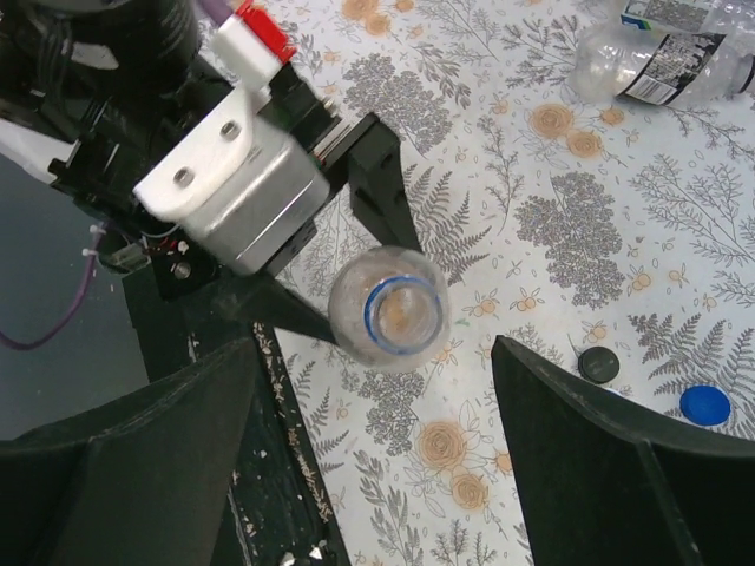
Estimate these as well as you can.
Question: Using a heat-style depth colormap where near is light and far is dark, would the black cap at [598, 362] or the bottle at [389, 315] be the darker patch? Answer the bottle at [389, 315] or the black cap at [598, 362]. Answer in JSON.
Answer: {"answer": "the black cap"}

Question: Suppose a robot drags the black cap at [598, 362] a little to the right. Relative to the image, is that toward the centre or away from the centre? Answer in JSON.
Answer: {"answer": "away from the centre"}

Question: If the lens is focused on the blue cap at [703, 403], should I tell the photographer to turn the focus farther or nearer to sharpen the bottle at [389, 315]? Answer in JSON.
Answer: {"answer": "nearer"}

Question: If the screen darkens row by row starting at the top, which of the blue cap at [703, 403] or the bottle at [389, 315] goes dark first? Answer in JSON.
Answer: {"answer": "the bottle"}

